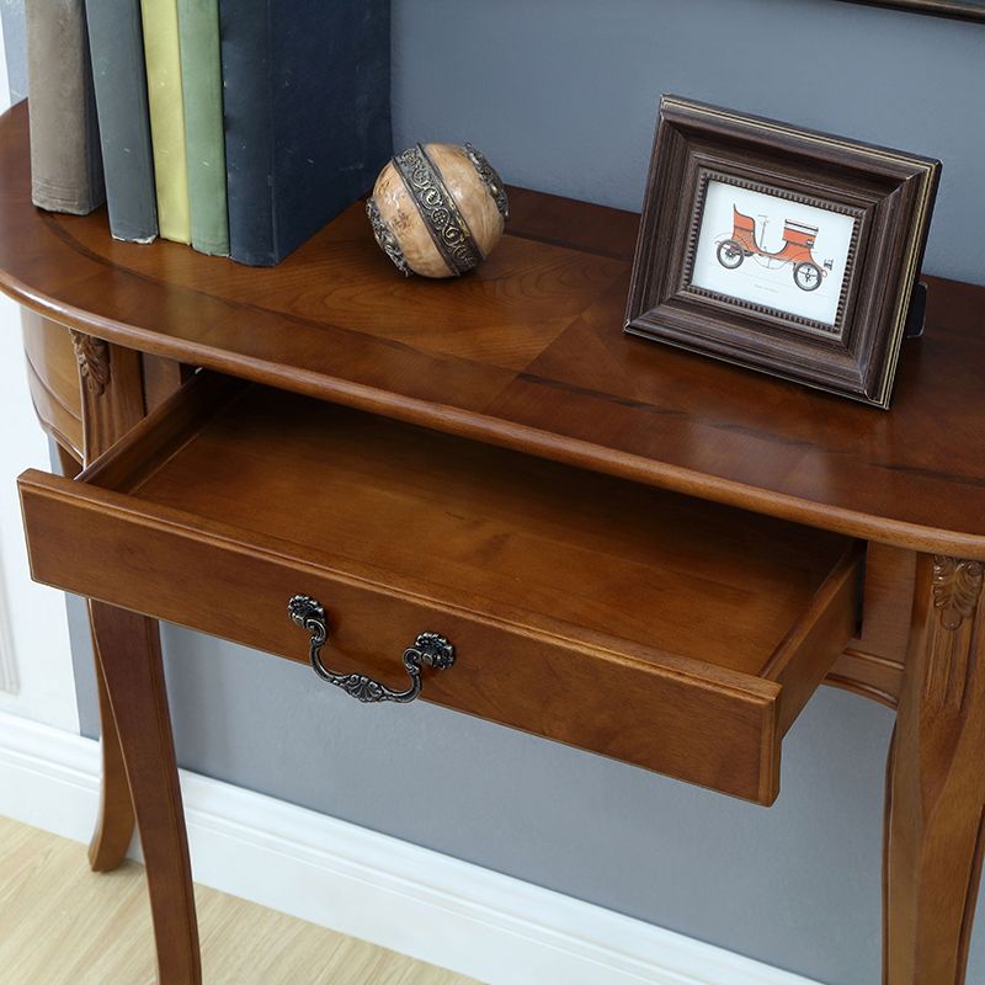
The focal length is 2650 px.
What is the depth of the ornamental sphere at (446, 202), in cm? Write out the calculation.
Edges: (366, 210), (508, 210)
Physical span ≈ 9.9 cm
Span in pixels = 508 - 366 = 142 px
Distance = focal length · physical span / span in pixels = 2650 · 9.9 / 142 = 184.8 cm
